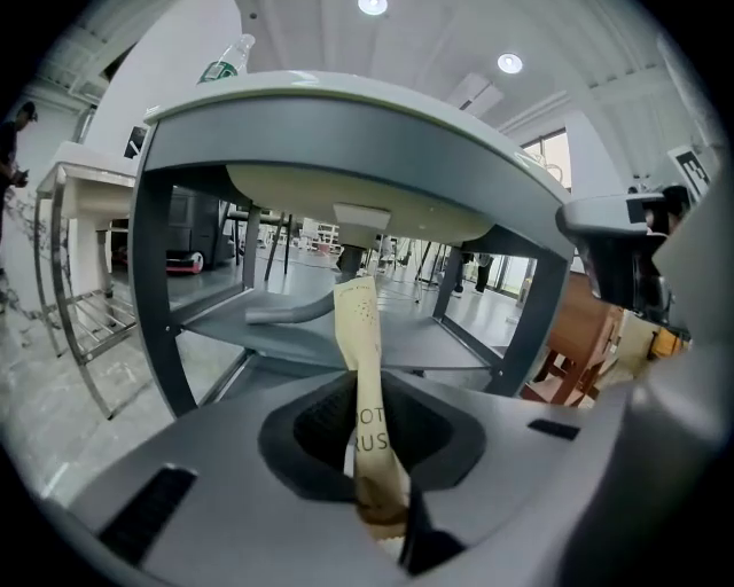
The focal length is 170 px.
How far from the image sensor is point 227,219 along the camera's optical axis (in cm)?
101.0

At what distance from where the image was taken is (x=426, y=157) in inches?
5.27

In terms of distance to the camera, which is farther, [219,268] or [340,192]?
[219,268]

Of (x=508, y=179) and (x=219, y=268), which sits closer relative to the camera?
(x=508, y=179)

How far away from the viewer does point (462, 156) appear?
0.443ft

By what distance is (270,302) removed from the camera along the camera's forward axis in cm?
41.6

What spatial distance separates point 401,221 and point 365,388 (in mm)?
235

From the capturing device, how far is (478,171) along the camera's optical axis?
0.461ft

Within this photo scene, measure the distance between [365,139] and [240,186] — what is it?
21.3 centimetres

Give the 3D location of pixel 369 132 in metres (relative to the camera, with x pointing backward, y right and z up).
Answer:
(-0.123, 0.002, 0.143)

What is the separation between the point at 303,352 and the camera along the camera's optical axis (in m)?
0.26

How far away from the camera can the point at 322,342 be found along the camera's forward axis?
0.30 meters

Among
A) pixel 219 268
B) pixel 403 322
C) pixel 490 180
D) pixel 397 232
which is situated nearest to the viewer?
pixel 490 180

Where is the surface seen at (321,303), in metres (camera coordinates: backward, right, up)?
(-0.330, -0.089, -0.023)

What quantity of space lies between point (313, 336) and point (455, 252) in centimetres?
48.8

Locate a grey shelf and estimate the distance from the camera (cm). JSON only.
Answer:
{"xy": [424, 338], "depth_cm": 39.7}

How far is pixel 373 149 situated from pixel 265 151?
9.7 cm

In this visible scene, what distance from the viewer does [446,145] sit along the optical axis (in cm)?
13.1
